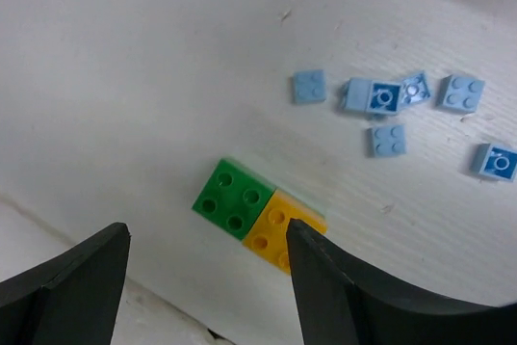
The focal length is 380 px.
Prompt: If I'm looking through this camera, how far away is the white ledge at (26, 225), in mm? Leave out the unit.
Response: 249

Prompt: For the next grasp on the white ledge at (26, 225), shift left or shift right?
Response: left

